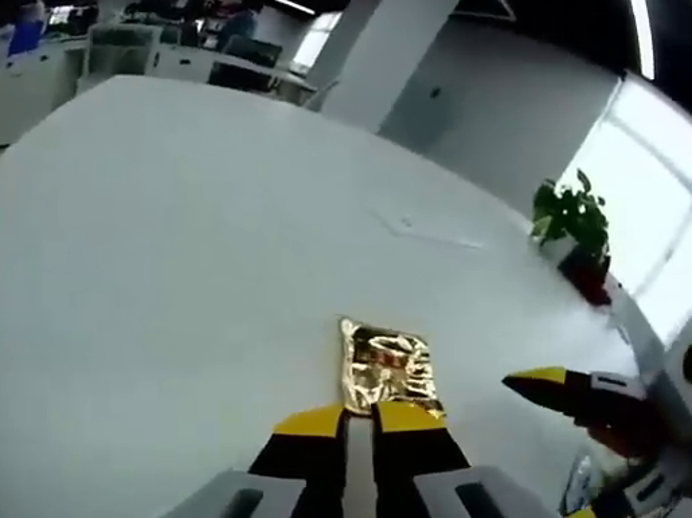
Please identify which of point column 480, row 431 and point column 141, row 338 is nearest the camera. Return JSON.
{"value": "point column 141, row 338"}
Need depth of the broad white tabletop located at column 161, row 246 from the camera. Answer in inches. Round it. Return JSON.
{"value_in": 6}
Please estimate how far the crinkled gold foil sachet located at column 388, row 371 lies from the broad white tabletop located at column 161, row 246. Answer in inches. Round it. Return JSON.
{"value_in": 6}
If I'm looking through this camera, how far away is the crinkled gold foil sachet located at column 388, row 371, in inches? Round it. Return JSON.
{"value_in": 6}
